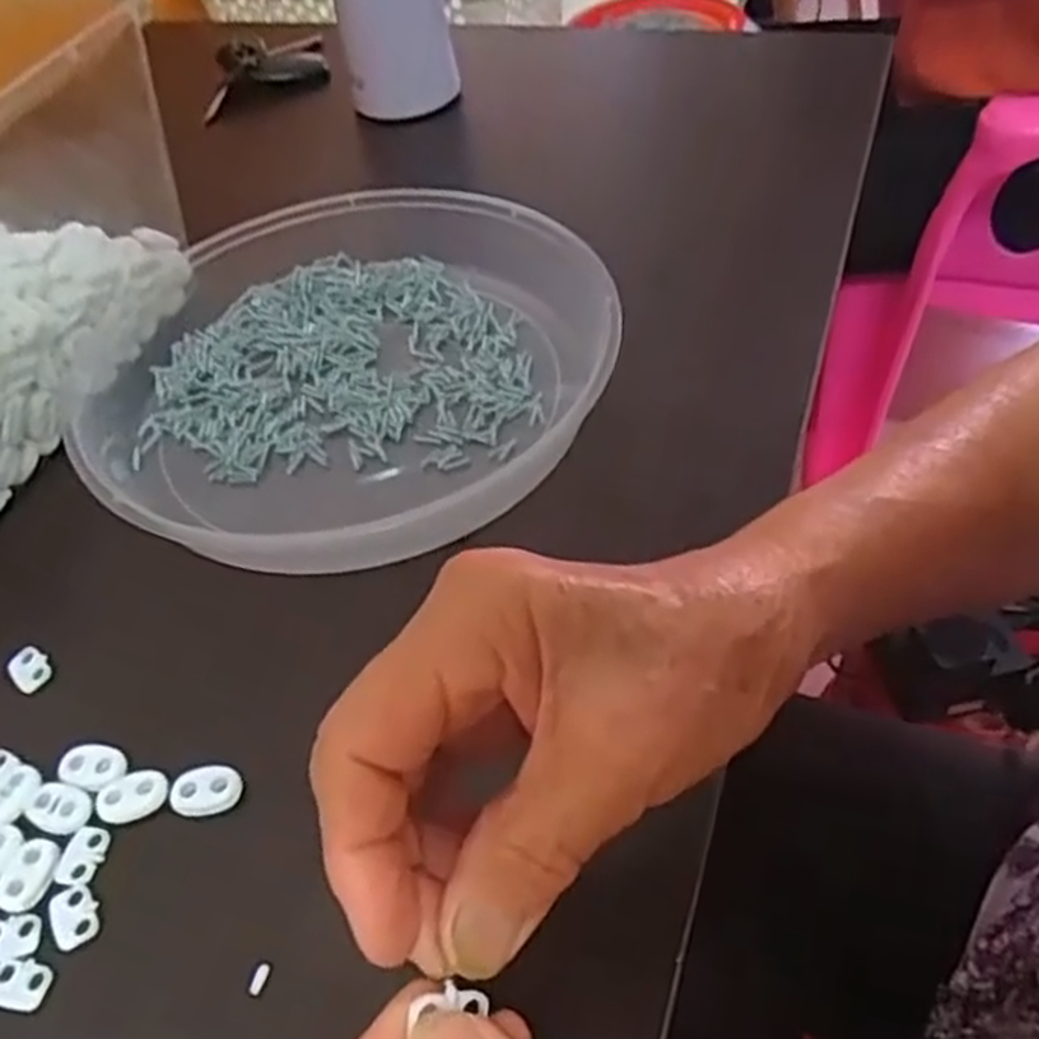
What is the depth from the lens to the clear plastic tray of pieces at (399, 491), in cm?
44.5
